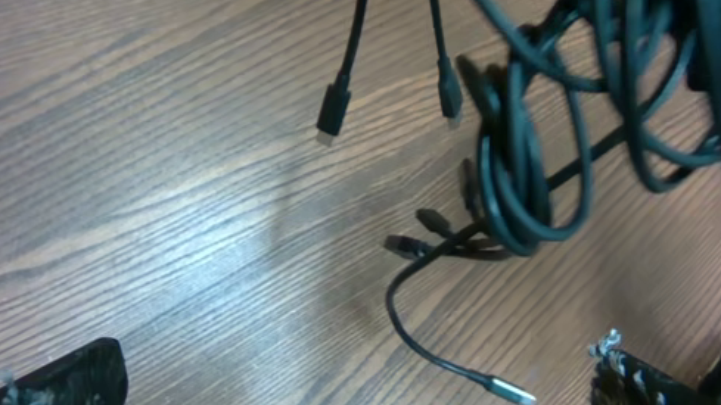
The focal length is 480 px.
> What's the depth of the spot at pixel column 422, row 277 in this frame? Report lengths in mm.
365 millimetres
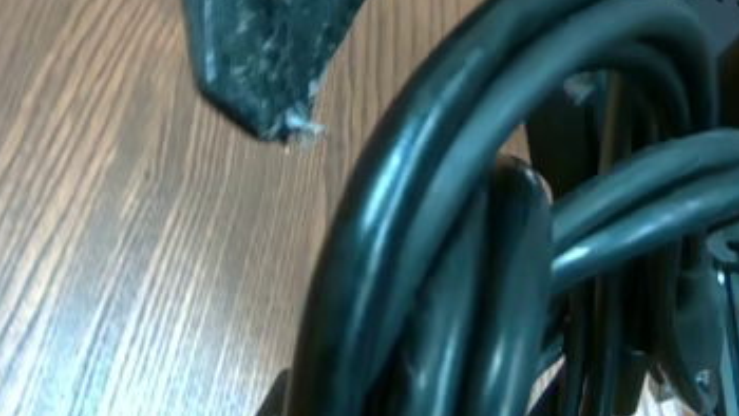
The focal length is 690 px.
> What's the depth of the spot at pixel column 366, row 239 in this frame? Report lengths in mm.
60 millimetres
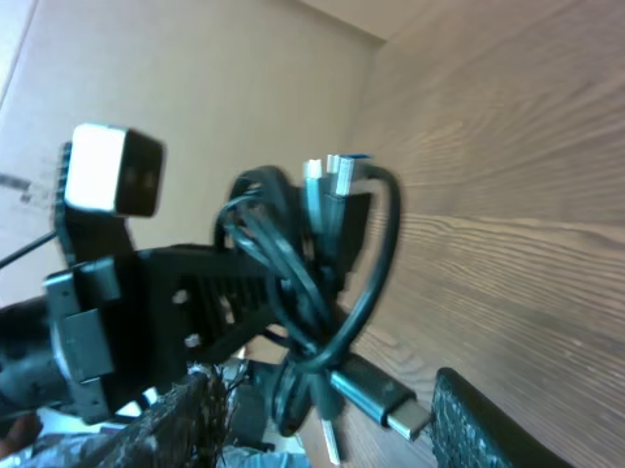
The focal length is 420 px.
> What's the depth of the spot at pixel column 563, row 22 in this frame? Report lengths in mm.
380 millimetres
